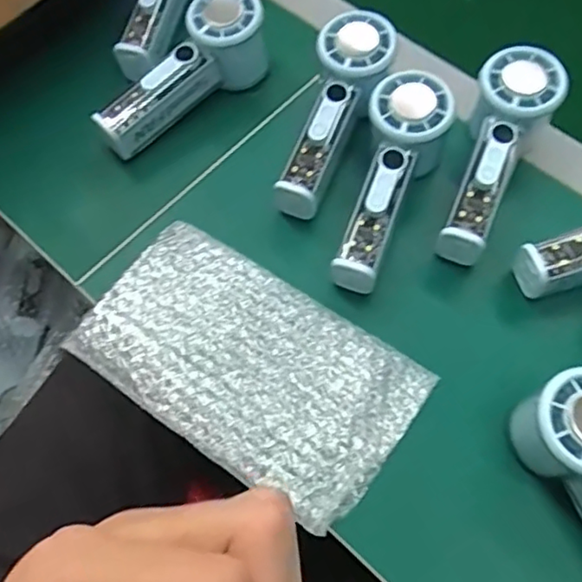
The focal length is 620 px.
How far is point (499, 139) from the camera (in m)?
0.41
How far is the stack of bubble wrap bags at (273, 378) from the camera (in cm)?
40.3
